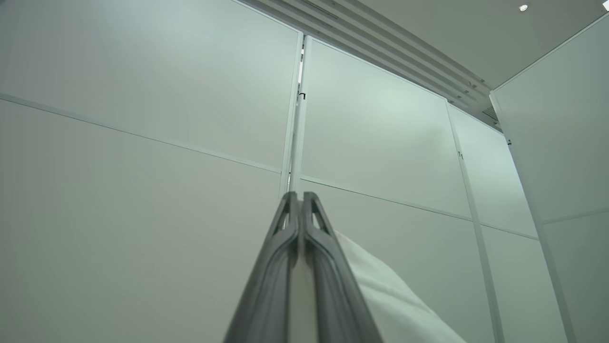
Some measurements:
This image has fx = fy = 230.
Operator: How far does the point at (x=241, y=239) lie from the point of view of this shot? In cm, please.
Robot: 58.5 cm
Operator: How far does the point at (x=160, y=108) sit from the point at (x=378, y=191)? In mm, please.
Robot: 712 mm
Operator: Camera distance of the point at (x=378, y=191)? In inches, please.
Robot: 32.3 in
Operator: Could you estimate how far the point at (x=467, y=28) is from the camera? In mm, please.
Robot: 1194 mm
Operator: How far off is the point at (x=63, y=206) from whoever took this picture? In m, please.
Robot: 0.456 m
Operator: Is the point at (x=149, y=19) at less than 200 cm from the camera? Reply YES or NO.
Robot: YES
